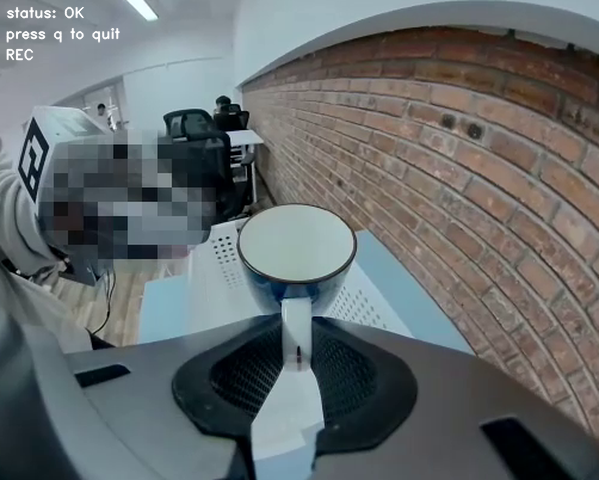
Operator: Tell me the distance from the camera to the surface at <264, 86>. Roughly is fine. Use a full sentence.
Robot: The camera is separated from the surface at <264, 86> by 1.55 m.
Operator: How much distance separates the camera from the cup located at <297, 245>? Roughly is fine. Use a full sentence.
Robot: Relative to the camera, the cup located at <297, 245> sits at a depth of 0.12 m.
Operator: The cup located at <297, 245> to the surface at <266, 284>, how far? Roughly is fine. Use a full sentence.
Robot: The distance from the cup located at <297, 245> to the surface at <266, 284> is 0.03 m.
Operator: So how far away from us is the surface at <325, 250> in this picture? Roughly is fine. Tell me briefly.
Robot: The camera depth at the surface at <325, 250> is 0.12 m.
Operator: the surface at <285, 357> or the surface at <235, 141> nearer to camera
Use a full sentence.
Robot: Out of the surface at <285, 357> and the surface at <235, 141>, closest to the camera is the surface at <285, 357>.
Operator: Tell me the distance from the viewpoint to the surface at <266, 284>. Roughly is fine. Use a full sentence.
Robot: From where the picture was taken, the surface at <266, 284> is about 0.11 m away.
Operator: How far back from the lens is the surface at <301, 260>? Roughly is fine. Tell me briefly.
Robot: The surface at <301, 260> is at a depth of 0.11 m.
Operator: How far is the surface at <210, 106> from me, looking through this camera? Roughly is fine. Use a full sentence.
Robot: The z-distance from the camera to the surface at <210, 106> is 3.05 m.
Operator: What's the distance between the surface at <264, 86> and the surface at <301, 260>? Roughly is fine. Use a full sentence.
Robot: Measured point to point, the surface at <264, 86> and the surface at <301, 260> are 2.24 m apart.
